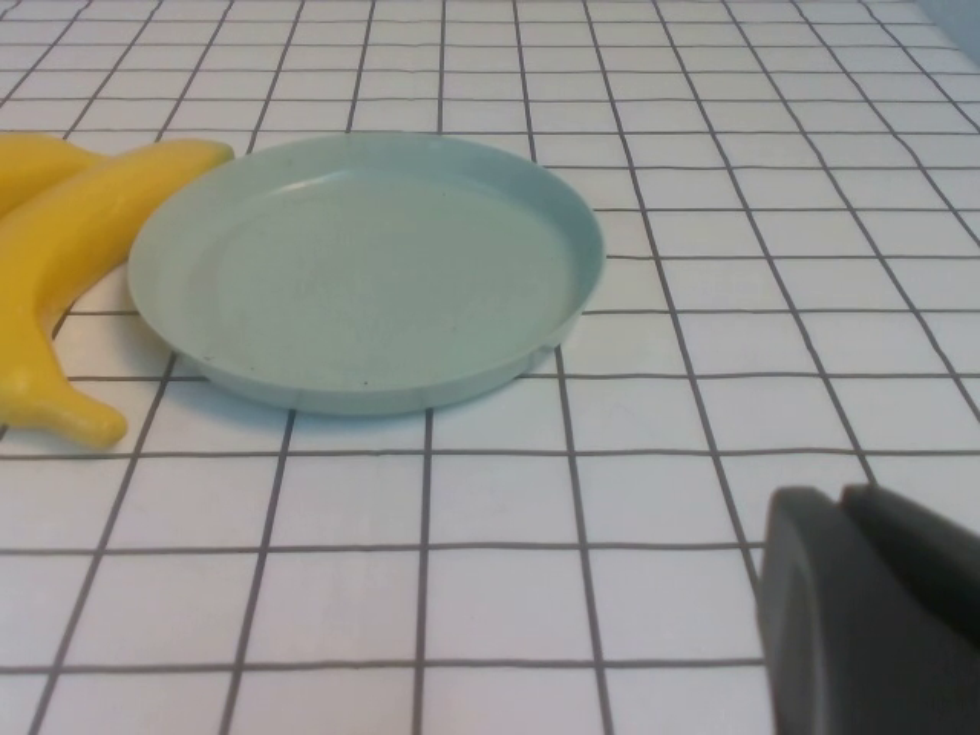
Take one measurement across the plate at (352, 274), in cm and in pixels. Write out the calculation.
Actual span ≈ 18.4 cm
Edge pixels: (129, 274), (601, 274)
Span in the image = 601 - 129 = 472 px
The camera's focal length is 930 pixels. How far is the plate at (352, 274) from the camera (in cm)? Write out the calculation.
Distance from the camera = focal length × actual span / span in the image = 930 × 18.4 / 472 = 36.3 cm
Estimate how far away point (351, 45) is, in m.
0.603
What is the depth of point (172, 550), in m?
0.281
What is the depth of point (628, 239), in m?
0.424
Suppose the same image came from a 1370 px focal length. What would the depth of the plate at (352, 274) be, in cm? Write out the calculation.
Distance from the camera = focal length × actual span / span in the image = 1370 × 18.4 / 472 = 53.4 cm
